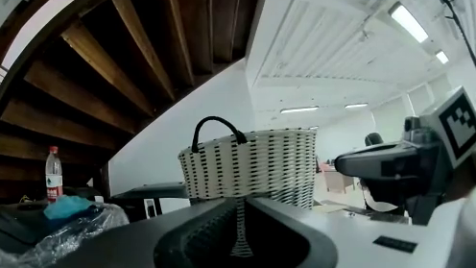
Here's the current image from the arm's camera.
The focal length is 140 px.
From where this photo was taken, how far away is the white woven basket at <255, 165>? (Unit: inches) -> The camera is 11.8 inches from the white woven basket at <255, 165>.
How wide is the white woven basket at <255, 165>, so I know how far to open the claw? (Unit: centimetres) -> It's about 13.7 centimetres across.
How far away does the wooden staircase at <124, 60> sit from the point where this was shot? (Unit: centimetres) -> Around 79.0 centimetres.
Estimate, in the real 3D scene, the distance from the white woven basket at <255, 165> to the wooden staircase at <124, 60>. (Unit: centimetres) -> Looks like 109.1 centimetres.
